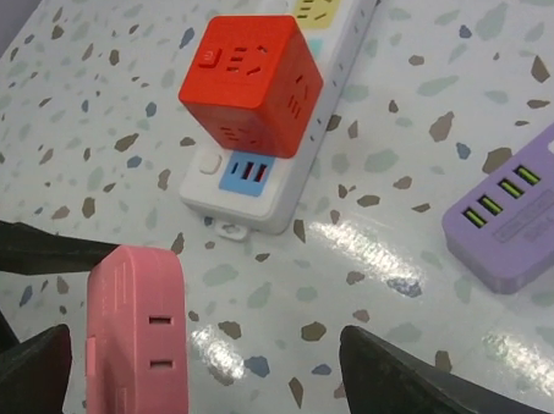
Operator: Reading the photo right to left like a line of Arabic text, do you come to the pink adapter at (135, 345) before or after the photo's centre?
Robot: After.
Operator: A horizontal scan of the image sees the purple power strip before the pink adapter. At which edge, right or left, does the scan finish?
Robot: Left.
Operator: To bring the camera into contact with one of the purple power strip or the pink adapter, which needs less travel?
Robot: The pink adapter.
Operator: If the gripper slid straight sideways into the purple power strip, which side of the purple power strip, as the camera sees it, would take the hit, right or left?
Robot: Left.
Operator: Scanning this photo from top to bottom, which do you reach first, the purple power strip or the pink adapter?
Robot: The purple power strip.
